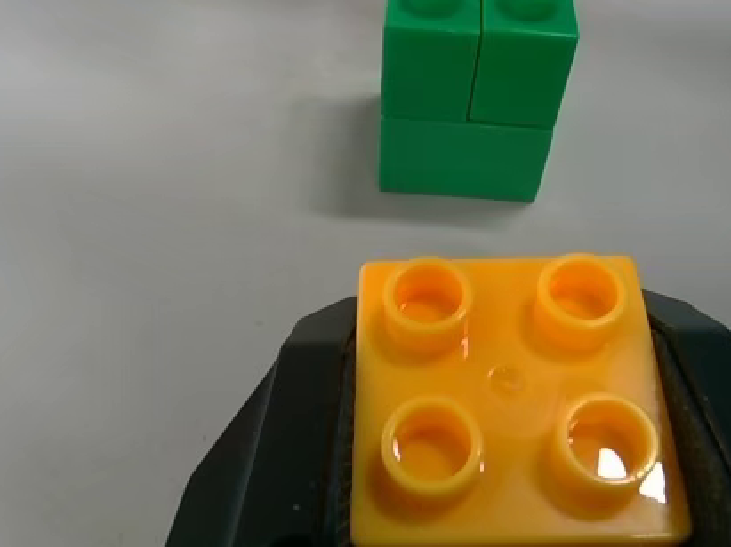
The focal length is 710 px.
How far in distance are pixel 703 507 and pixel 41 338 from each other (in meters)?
0.09

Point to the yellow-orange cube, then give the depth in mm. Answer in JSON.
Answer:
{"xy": [506, 425], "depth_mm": 69}

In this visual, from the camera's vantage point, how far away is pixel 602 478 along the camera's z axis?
0.06 m

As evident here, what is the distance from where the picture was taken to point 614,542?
0.208 feet

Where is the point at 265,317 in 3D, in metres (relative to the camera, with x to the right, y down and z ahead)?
(-0.016, 0.007, 0.113)

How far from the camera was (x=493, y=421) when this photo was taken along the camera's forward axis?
0.228 feet

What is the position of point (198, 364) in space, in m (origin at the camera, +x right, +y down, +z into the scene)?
(-0.025, 0.014, 0.107)

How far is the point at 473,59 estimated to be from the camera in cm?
10.9

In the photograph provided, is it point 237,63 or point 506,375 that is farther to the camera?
point 237,63

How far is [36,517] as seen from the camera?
3.67 inches

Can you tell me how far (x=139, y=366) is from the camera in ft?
0.35

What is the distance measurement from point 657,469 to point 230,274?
0.07 meters

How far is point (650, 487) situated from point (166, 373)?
6.9 cm

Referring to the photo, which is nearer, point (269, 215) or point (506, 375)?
point (506, 375)

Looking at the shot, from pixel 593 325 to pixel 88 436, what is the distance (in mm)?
70

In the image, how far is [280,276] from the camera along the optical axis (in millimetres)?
119

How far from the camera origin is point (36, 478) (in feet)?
0.32

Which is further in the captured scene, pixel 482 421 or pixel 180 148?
pixel 180 148
